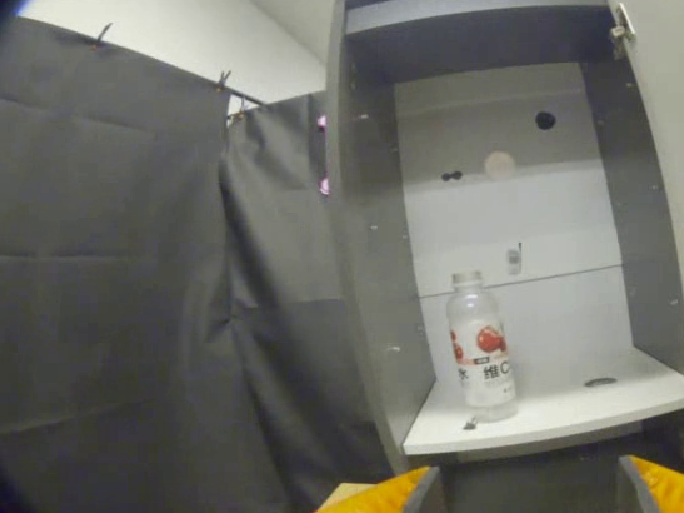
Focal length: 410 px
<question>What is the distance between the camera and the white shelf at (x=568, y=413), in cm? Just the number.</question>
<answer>39.5</answer>
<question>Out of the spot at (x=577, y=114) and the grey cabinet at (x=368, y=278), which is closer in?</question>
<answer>grey cabinet at (x=368, y=278)</answer>
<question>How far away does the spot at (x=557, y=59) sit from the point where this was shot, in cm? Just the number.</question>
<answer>57.9</answer>
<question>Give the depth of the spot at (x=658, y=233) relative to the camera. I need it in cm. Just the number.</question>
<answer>39.2</answer>
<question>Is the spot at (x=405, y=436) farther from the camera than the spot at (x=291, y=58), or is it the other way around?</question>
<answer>spot at (x=291, y=58)</answer>
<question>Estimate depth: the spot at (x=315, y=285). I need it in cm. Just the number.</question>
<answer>118.9</answer>
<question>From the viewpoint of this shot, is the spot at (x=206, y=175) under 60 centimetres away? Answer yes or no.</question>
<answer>No</answer>
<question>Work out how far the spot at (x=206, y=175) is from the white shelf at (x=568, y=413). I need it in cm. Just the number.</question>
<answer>123.4</answer>
